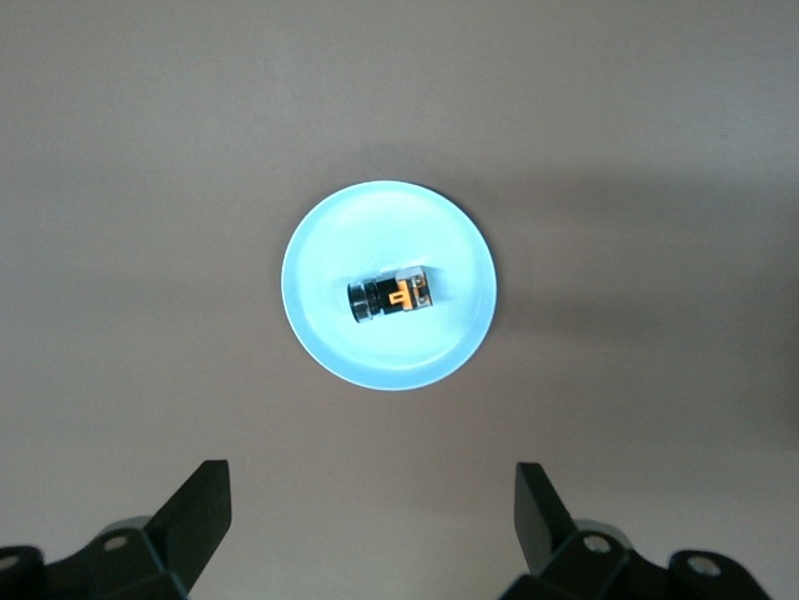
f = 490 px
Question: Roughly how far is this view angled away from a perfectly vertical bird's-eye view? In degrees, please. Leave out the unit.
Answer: 18

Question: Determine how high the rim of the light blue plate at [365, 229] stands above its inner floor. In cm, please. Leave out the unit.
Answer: 1.2

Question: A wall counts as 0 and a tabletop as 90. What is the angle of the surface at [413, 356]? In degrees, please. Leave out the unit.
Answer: 84

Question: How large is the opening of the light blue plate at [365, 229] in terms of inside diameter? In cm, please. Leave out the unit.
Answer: 17.5

